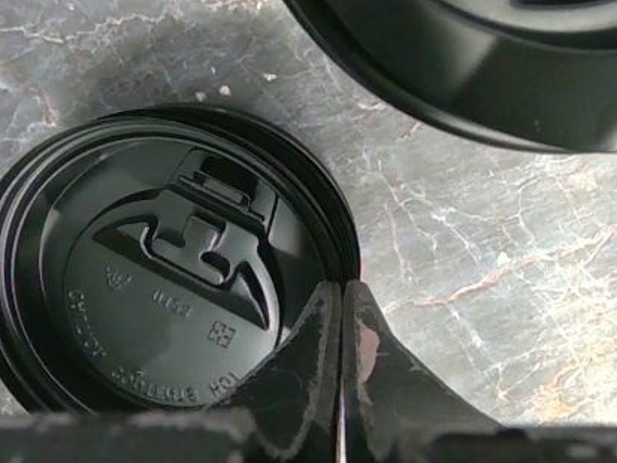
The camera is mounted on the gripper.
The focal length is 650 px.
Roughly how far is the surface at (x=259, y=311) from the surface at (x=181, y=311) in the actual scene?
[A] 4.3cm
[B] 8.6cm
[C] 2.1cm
[C]

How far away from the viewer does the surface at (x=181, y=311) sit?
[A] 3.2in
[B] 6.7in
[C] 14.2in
[B]

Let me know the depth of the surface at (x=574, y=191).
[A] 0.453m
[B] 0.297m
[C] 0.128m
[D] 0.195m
[D]

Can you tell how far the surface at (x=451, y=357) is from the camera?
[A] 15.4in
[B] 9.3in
[B]

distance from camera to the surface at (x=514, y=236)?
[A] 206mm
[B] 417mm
[A]

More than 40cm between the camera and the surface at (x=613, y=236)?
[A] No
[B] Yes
[A]

